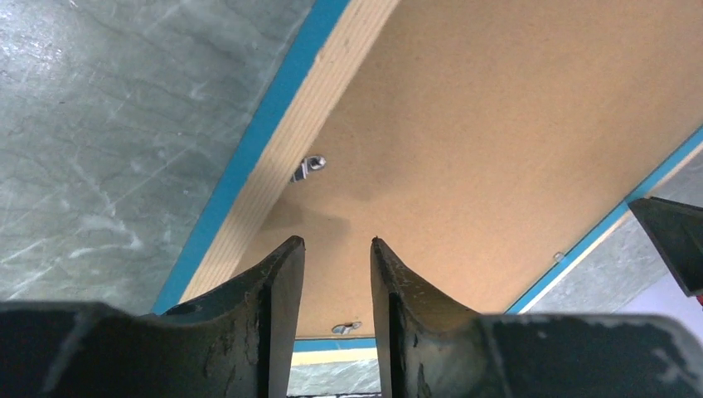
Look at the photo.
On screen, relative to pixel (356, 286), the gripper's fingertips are higher.
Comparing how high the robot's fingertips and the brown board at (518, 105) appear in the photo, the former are lower.
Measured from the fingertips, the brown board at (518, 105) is 11.2 cm away.
